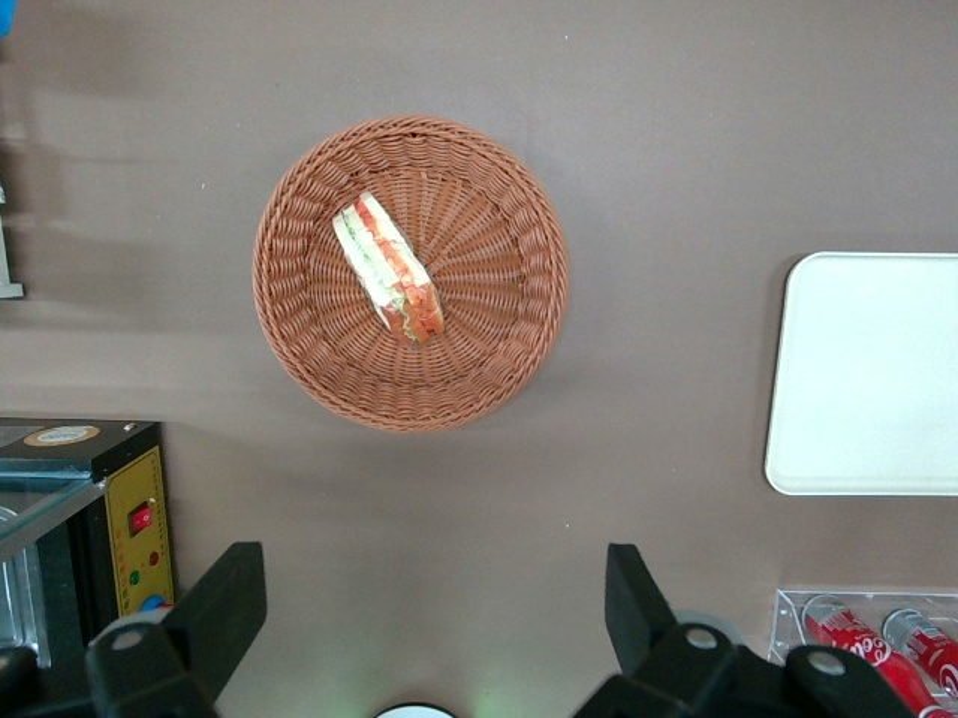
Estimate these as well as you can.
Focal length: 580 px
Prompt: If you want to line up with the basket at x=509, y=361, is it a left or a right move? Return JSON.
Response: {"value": "right"}

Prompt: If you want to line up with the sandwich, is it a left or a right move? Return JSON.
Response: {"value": "left"}

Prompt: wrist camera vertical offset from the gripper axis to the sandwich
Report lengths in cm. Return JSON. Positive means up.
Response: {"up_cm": 7.8}

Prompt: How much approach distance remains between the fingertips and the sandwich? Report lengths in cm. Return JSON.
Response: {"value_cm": 34.4}

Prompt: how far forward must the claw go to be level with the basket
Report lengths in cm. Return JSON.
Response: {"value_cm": 42.2}

